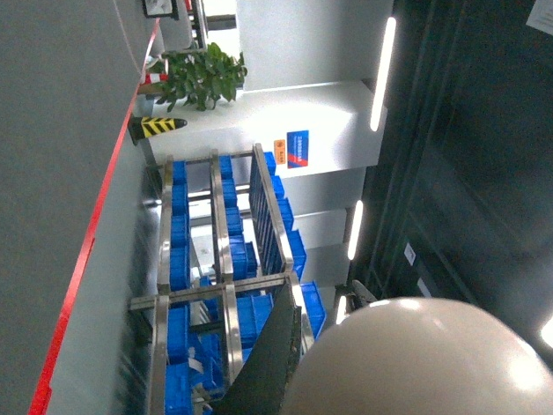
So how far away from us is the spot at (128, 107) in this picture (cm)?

About 100 centimeters.

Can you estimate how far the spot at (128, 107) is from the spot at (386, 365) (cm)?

About 107 centimeters.

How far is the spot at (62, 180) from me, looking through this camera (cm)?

About 56 centimeters.

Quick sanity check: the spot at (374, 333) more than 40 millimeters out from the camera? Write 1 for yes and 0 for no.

1

